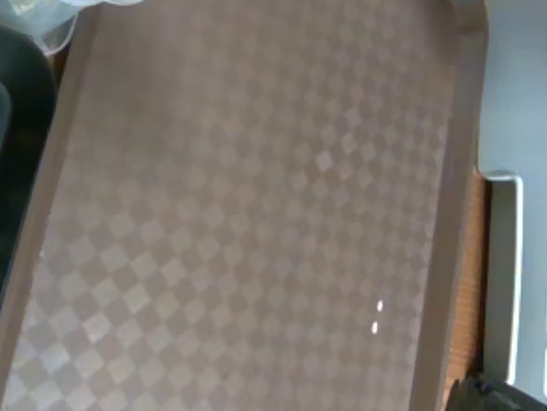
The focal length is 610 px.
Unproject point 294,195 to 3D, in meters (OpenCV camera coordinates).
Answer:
(0.011, -0.006, 0.374)

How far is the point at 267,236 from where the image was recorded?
1.185 feet

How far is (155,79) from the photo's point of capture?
1.047 ft

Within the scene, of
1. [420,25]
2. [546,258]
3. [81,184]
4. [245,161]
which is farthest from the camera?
[420,25]

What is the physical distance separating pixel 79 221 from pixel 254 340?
0.126 m

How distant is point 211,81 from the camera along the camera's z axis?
341mm

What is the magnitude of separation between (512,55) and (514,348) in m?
0.210

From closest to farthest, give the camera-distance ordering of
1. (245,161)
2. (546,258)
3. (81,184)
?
(81,184)
(245,161)
(546,258)

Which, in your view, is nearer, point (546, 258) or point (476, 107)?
point (546, 258)

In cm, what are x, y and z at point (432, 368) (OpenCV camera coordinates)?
(10.6, 11.1, 43.3)

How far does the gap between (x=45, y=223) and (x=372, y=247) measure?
0.716ft

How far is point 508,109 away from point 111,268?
31.1 cm

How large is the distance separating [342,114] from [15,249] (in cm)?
22.7

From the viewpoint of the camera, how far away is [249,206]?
353 millimetres

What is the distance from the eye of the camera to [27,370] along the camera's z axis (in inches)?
10.74

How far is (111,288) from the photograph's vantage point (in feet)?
0.984

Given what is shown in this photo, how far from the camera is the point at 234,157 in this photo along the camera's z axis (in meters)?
0.348

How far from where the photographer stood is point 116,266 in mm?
302

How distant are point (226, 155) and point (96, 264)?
9.8 cm

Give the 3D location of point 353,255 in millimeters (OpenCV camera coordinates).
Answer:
(50, 32, 402)

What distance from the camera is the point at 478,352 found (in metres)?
0.477

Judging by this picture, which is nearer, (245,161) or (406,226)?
(245,161)
